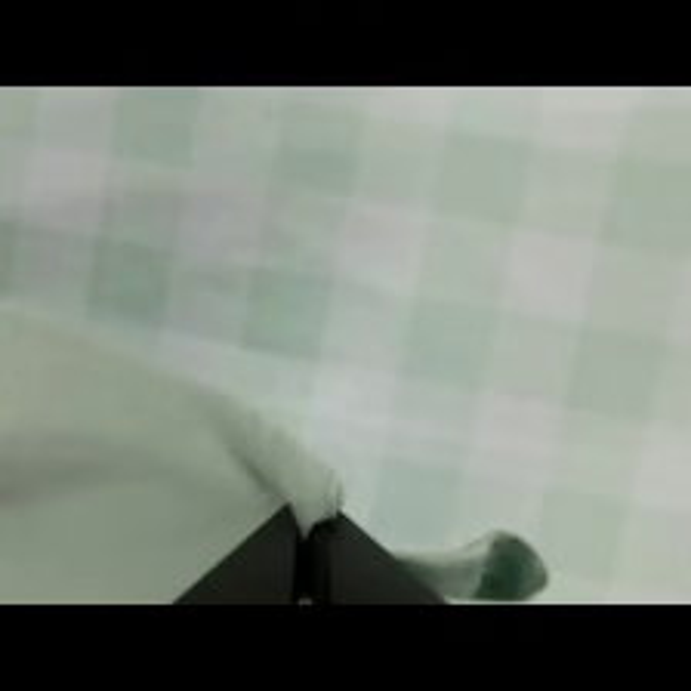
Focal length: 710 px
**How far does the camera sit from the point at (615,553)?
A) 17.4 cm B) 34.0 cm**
B)

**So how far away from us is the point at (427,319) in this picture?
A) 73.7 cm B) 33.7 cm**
B)

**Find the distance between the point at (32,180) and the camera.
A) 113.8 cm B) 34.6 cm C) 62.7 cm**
B)

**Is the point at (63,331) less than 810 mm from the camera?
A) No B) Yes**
B)

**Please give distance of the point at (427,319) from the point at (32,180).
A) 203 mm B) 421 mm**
A)

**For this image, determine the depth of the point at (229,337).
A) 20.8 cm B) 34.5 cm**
B)

